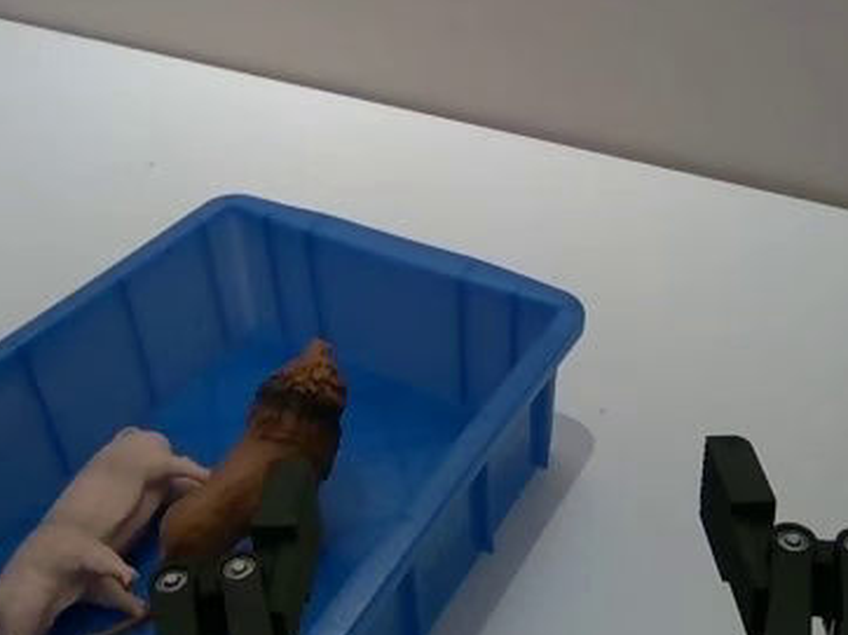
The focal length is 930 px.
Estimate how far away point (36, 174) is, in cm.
56.9
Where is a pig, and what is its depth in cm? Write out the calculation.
Position in the image: (69, 563)
Endpoints: (48, 516), (140, 616)
Size in pixels = sqrt((140 - 48)**2 + (616 - 516)**2) = 136 px
Actual size ~ 4.6 cm
Depth = focal length * actual size / size in pixels = 930 * 4.6 / 136 = 31.5 cm
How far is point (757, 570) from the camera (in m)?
0.152
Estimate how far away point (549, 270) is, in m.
0.482
